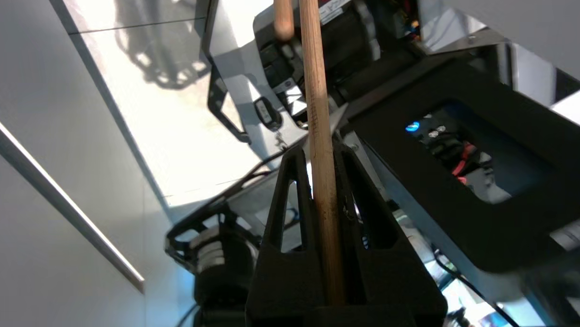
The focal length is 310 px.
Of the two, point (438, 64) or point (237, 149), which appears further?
point (237, 149)

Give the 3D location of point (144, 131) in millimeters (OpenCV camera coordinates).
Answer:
(-419, -92, 877)

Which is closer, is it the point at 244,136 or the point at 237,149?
the point at 244,136

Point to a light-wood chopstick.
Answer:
[320, 133]

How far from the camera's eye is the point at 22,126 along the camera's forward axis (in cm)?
38.7

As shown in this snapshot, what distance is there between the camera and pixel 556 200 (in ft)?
0.716

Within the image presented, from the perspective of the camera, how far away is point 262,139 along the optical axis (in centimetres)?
70.2

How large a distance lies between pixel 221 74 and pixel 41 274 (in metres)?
0.406

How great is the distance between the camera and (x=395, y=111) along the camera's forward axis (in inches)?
14.66

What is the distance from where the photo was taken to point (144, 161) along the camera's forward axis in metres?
0.944

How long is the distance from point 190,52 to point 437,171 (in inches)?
26.42

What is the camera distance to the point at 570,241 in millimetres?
197

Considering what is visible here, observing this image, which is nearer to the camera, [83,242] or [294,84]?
[83,242]

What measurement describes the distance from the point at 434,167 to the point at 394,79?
17.3 cm

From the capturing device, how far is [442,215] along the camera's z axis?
0.254 meters

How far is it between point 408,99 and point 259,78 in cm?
31.0

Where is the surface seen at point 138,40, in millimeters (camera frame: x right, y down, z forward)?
(-352, -285, 710)

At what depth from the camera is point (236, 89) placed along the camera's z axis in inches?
23.90
